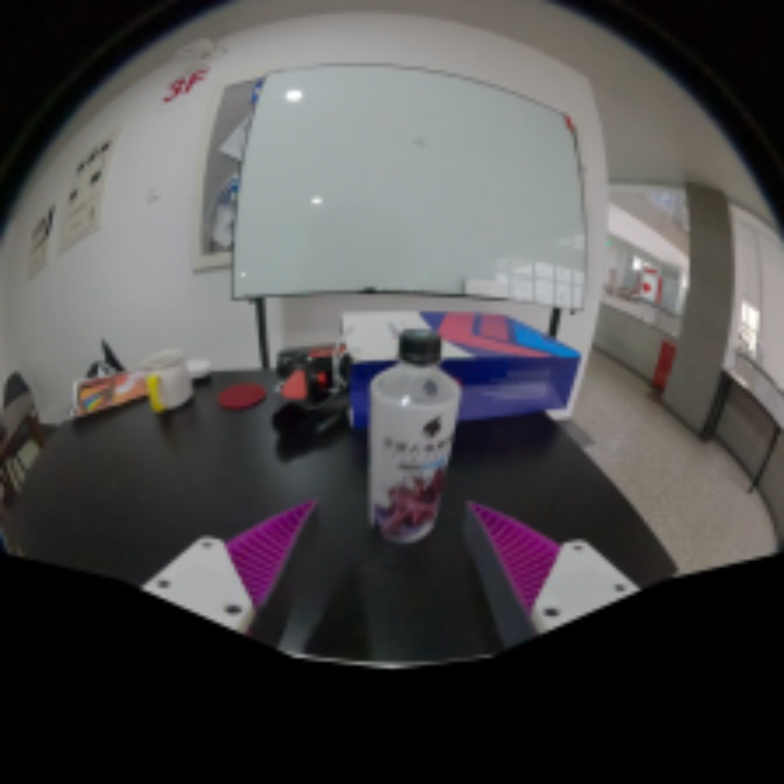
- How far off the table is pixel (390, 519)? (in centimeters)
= 3.4
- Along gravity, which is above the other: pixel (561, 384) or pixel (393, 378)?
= pixel (393, 378)
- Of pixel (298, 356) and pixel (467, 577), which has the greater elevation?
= pixel (298, 356)
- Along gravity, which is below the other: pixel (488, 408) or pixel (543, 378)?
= pixel (488, 408)
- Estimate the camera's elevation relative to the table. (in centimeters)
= 24.3
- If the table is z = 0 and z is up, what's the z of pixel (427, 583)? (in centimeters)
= 0.0
